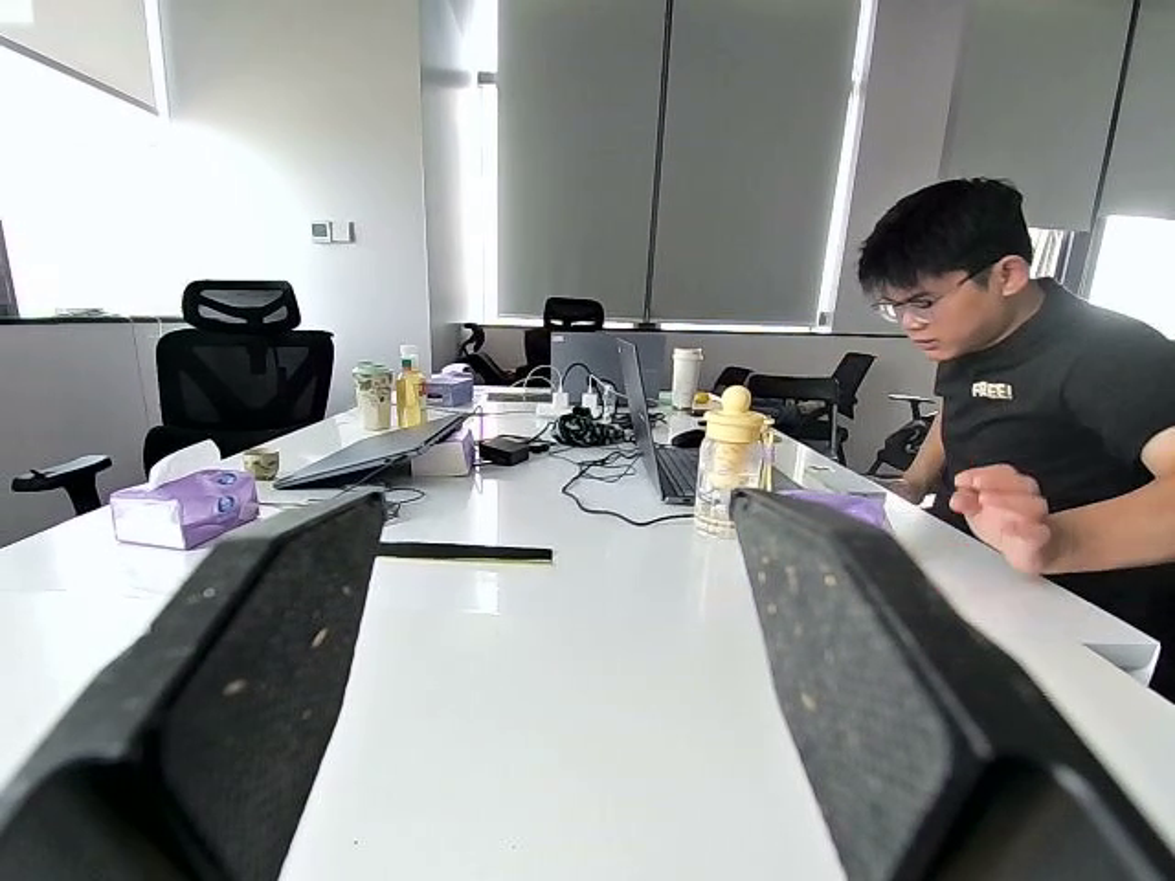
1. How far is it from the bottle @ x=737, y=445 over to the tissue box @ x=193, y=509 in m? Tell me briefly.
Roughly 0.628 meters.
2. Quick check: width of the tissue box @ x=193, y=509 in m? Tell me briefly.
Roughly 0.079 meters.
